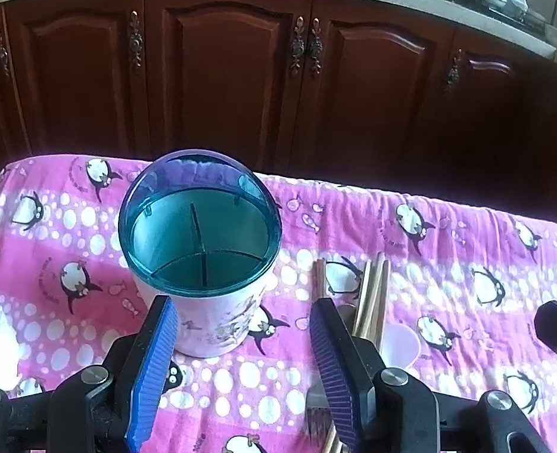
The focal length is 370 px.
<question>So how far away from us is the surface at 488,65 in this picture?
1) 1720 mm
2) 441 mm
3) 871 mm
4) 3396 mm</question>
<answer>3)</answer>
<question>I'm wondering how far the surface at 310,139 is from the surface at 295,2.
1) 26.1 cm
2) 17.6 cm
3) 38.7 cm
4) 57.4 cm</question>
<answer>3)</answer>
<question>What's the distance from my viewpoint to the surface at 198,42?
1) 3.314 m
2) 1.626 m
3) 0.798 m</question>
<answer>3)</answer>
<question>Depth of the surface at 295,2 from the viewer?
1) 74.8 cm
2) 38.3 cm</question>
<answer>1)</answer>
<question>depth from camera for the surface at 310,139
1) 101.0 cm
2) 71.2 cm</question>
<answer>1)</answer>
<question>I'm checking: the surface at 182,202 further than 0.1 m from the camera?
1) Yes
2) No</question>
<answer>1)</answer>
